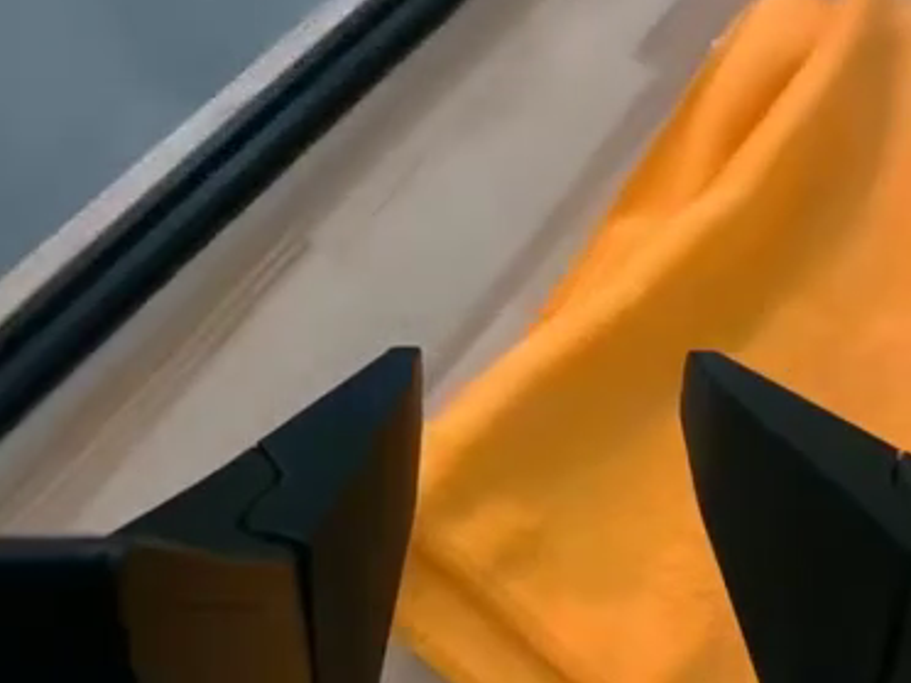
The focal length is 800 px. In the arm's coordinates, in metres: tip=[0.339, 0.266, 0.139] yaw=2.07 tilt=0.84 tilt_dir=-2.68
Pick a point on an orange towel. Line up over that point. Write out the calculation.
Orange towel: pixel (899, 228)
Spot straight below the gripper: (514, 545)
Gap right in the image ≈ 0.145 m
Gap up in the image ≈ 0.112 m
Image right, in the arm's axes = (cos(yaw), sin(yaw)) = (cos(2.07), sin(2.07)) = (-0.479, 0.878)
Image up, in the arm's axes = (-sin(yaw), cos(yaw)) = (-0.878, -0.479)
Move = gap right × image right + gap up × image up = 0.145 × (-0.479, 0.878) + 0.112 × (-0.878, -0.479) = (-0.168, 0.074) m
Target = tip + move = (0.339, 0.266) + (-0.168, 0.074) = (0.171, 0.340) m
Length of the move = √((-0.168)² + 0.074²) = 0.184 m
Lined up to begin with (within 0.02 m)? 0.184 ≥ 0.02, so no
